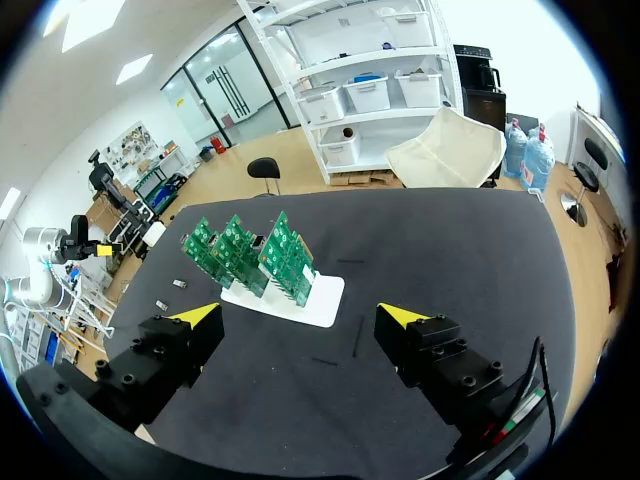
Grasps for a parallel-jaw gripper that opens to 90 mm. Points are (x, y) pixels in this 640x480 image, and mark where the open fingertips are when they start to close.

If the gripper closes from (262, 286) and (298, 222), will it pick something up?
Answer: Yes

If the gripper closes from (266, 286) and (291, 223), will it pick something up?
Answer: Yes

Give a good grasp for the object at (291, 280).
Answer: [[258, 284], [303, 223]]

